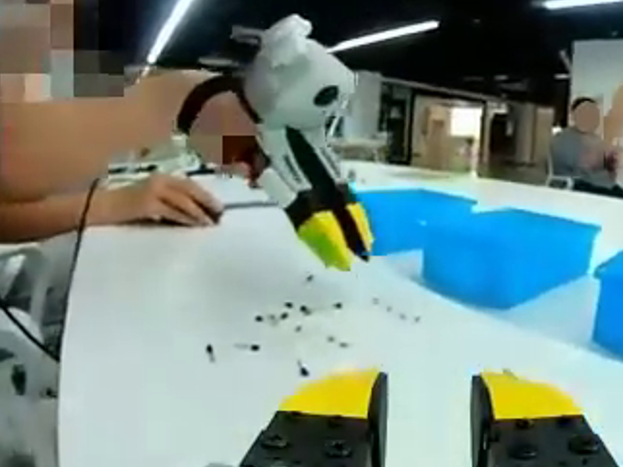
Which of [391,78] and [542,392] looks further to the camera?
[391,78]

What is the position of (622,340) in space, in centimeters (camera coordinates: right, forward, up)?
(19.8, 20.8, -8.0)

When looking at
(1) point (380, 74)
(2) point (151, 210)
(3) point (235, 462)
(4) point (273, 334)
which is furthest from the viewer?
(1) point (380, 74)

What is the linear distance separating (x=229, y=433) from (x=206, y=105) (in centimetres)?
26.1

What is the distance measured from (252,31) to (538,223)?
5799 millimetres

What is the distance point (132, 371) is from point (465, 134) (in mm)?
4747

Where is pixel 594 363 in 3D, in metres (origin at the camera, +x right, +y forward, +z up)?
(0.171, 0.204, -0.090)

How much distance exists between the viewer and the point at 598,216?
0.651 metres

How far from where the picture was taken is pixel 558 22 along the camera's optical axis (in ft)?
11.831

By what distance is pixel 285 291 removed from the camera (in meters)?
0.353

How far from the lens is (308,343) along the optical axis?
0.265 metres

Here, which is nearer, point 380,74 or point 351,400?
point 351,400

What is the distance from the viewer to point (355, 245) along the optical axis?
338 millimetres

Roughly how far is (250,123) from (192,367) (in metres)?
0.194

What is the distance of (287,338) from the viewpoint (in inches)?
10.77

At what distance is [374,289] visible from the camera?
357 mm

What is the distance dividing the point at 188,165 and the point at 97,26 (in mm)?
4412

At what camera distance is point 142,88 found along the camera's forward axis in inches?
13.17

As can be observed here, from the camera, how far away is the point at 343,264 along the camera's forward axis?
316 millimetres

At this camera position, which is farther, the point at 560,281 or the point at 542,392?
the point at 560,281

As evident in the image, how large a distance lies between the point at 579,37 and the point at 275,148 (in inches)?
193.70

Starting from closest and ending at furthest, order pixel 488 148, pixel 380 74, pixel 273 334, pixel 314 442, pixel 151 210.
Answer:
pixel 314 442 → pixel 273 334 → pixel 151 210 → pixel 488 148 → pixel 380 74

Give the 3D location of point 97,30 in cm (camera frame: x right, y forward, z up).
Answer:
(-291.8, 423.7, 234.5)
